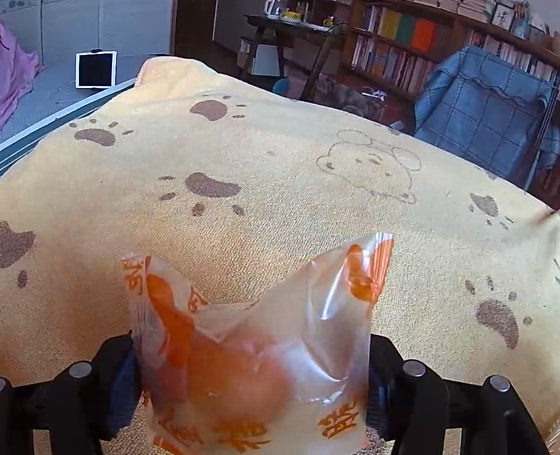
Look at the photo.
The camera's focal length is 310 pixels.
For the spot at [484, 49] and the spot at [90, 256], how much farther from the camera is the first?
0.883 metres

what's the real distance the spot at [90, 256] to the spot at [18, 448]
0.147 metres

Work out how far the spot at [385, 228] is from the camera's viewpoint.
0.233 metres

